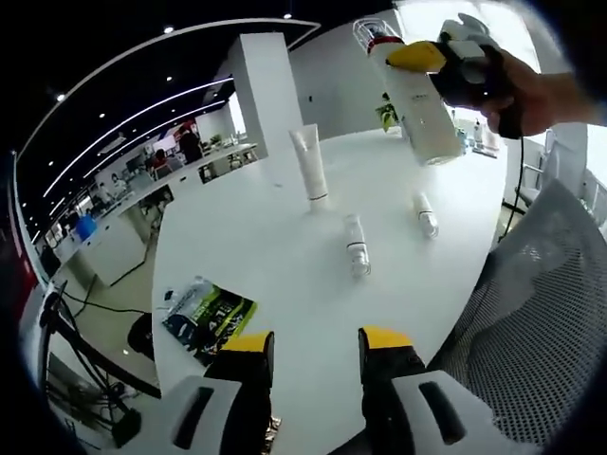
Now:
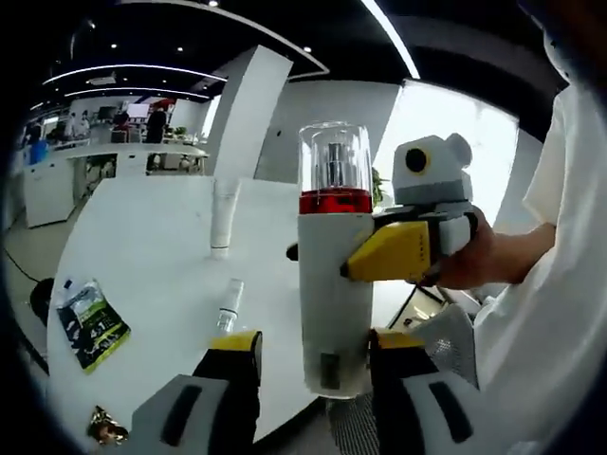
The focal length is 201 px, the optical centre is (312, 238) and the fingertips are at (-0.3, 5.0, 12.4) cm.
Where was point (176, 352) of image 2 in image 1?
[317, 303]
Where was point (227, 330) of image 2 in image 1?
[362, 261]
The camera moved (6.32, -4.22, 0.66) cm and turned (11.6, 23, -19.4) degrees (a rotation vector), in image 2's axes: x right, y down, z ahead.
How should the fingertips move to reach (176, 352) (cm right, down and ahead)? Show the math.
Same point in image 1: (317, 303)
Lens distortion: too large to triangulate
Depth by eye ≈ 18.8 cm
Right of the camera ≈ -18.0 cm
Down from the camera ≈ 15.0 cm
From the fingertips = (right, down, depth) - fingertips = (-18.0, 15.0, 18.8) - (-0.3, 5.0, 12.4) = (-17.7, 10.0, 6.4) cm
Between the fingers? no
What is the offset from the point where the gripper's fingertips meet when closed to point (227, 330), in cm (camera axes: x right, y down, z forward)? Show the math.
Same point in image 1: (362, 261)
Lens distortion: too large to triangulate
Depth by eye ≈ 23.8 cm
Right of the camera ≈ -11.8 cm
Down from the camera ≈ 12.6 cm
From the fingertips = (right, down, depth) - fingertips = (-11.8, 12.6, 23.8) - (-0.3, 5.0, 12.4) = (-11.5, 7.6, 11.4) cm
Between the fingers? no
